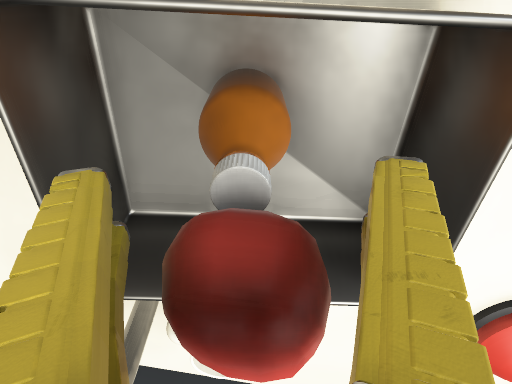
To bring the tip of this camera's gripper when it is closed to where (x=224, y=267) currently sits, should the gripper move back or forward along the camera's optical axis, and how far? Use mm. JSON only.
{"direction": "back", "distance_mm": 37}

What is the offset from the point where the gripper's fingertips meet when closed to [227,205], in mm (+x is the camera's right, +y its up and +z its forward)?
(-8, -3, 11)

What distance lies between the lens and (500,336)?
1.409ft

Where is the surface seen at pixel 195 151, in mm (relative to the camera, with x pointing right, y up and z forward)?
(-61, 41, 305)

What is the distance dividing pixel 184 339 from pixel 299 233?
0.06 meters

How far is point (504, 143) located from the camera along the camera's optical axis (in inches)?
7.09

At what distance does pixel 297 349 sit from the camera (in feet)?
0.37

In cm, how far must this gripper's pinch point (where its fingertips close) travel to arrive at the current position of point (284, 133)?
8.0

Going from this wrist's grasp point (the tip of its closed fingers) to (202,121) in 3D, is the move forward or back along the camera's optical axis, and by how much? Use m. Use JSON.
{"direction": "forward", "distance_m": 0.063}

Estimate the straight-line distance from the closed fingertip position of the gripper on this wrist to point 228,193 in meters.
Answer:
0.01

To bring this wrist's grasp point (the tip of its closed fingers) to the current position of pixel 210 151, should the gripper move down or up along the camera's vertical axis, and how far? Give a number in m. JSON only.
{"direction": "up", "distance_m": 0.031}

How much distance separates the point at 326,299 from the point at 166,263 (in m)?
0.07

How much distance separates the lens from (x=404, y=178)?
11.4 centimetres

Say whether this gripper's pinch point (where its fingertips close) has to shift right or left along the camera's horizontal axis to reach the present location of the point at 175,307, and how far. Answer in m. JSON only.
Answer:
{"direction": "left", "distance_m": 0.024}

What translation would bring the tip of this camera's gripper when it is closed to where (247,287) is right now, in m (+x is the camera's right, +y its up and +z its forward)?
(0.003, -0.030, -0.040)

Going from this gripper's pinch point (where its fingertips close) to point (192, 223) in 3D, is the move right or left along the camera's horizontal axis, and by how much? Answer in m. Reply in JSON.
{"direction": "left", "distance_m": 0.021}

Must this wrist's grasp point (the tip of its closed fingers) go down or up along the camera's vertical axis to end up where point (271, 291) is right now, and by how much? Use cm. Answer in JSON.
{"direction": "down", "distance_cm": 3.1}

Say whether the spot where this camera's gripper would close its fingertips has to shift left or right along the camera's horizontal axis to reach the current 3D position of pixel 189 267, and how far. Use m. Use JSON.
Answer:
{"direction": "left", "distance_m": 0.019}

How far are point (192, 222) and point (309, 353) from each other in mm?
76

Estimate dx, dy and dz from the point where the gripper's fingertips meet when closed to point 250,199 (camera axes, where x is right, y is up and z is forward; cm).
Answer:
(0.4, 0.0, 0.9)
